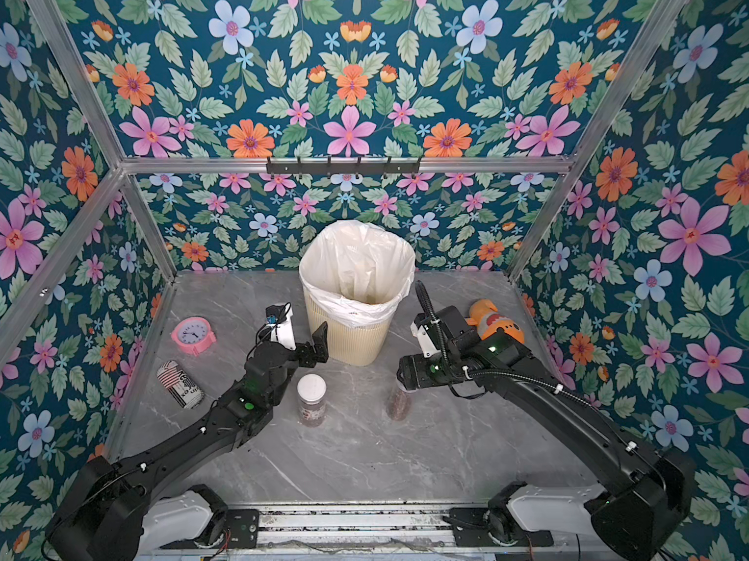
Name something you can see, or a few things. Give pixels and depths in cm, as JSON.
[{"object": "black hook rail", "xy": [299, 167], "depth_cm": 93.8}, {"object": "white plastic bin liner", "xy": [362, 272], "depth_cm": 98.7}]
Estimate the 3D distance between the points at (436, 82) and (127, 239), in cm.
89.9
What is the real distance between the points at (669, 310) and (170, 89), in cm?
115.6
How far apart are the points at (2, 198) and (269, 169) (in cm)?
54.7
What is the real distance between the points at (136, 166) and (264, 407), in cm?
72.4
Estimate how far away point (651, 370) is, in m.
0.761
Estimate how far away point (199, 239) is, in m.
1.160
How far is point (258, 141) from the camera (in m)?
0.909
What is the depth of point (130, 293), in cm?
104.2
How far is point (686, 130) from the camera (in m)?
0.676
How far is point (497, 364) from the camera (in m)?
0.518
